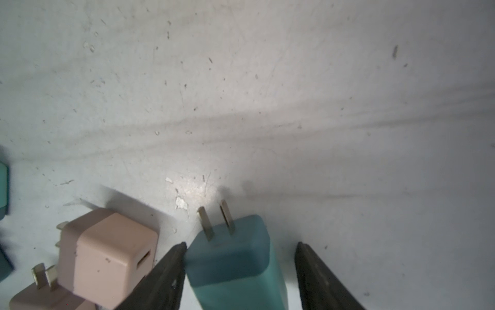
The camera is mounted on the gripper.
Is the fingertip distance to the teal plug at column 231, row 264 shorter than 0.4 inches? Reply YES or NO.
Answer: NO
